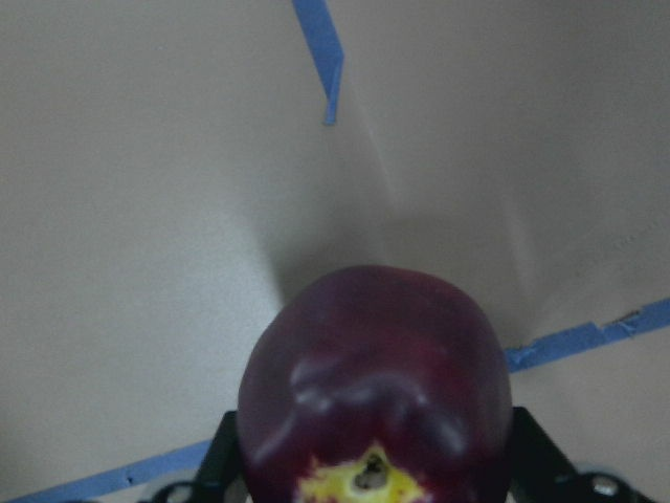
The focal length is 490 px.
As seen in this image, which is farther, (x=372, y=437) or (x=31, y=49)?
(x=31, y=49)

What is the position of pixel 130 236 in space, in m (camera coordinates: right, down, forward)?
(-0.075, -0.006, 0.176)

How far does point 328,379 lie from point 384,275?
45 millimetres

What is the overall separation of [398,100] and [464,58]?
24 millimetres

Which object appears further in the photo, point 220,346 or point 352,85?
point 220,346

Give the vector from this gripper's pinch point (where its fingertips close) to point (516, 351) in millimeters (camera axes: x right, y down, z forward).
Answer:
(51, -22, 11)

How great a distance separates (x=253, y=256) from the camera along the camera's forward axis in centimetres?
17.3

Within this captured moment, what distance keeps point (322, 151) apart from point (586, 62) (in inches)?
3.38

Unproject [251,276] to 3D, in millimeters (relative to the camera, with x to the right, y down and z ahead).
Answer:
(-31, 9, 175)

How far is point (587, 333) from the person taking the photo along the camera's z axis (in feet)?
0.550

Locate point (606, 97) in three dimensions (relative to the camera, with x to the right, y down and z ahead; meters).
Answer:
(0.083, -0.048, 0.150)

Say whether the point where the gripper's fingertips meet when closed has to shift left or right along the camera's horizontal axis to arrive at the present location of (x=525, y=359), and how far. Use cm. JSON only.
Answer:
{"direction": "right", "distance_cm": 5.4}

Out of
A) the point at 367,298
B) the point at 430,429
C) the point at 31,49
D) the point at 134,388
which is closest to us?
the point at 430,429

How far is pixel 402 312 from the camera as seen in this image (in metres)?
0.137

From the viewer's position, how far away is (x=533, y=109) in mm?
153

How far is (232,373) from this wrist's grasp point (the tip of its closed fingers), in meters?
0.058

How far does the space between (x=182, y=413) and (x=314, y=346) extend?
9.0 centimetres

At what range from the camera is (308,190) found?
0.545 feet

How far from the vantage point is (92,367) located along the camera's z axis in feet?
0.624

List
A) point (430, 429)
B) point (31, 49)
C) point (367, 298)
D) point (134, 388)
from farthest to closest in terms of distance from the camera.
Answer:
point (134, 388) > point (31, 49) > point (367, 298) > point (430, 429)

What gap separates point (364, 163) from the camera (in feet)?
0.532

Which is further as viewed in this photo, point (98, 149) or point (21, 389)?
point (21, 389)

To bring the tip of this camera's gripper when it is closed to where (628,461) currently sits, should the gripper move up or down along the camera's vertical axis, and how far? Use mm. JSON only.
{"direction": "down", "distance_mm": 19}

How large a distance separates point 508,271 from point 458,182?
3.5 cm

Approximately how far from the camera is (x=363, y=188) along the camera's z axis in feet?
0.538

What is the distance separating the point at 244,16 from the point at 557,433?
18.0 centimetres

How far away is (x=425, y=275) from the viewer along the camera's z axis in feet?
0.544
